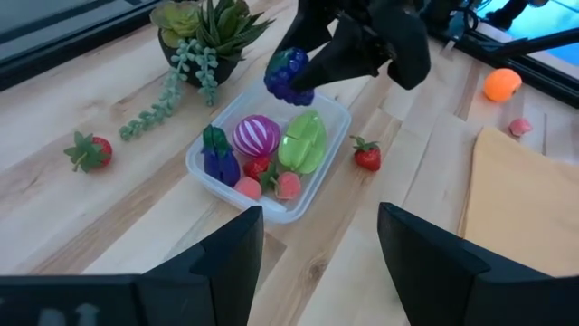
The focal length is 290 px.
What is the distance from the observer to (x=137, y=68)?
15.23 inches

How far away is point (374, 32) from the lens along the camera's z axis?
23.0 cm

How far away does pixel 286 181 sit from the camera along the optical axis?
306 mm

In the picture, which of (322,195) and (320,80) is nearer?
(320,80)

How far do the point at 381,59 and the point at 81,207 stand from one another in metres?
0.305

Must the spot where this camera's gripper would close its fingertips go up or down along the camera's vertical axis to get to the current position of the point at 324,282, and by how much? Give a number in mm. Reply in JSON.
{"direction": "down", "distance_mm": 93}

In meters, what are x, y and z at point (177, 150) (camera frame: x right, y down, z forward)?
(-0.129, -0.017, 0.329)

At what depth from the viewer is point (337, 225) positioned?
318 millimetres

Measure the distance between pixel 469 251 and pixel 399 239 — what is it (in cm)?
2.2

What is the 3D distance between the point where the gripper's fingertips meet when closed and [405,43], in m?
0.163

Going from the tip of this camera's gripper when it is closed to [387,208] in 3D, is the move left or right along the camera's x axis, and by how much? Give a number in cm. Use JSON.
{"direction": "right", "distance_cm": 2.3}

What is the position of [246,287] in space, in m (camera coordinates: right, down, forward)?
(-0.013, 0.034, 0.082)

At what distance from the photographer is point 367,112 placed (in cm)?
43.2

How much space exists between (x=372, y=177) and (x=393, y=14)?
200 millimetres

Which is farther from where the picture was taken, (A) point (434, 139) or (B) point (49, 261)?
(A) point (434, 139)

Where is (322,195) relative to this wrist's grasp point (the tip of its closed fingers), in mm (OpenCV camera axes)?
(24, 14, 226)

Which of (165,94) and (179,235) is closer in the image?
(179,235)

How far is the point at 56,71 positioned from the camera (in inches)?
14.03

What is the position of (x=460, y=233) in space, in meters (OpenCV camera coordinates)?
(0.196, 0.078, 0.338)

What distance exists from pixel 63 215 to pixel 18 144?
10.0 centimetres

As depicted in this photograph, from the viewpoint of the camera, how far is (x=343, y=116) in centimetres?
34.2

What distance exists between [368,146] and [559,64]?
60.6 centimetres

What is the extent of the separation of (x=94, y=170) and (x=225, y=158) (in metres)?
0.142

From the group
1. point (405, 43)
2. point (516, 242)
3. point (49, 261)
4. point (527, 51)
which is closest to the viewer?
point (405, 43)

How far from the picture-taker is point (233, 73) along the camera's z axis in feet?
1.378

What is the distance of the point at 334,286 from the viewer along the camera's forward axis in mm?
280

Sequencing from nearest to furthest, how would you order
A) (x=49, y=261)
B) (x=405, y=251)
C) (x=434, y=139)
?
(x=405, y=251), (x=49, y=261), (x=434, y=139)
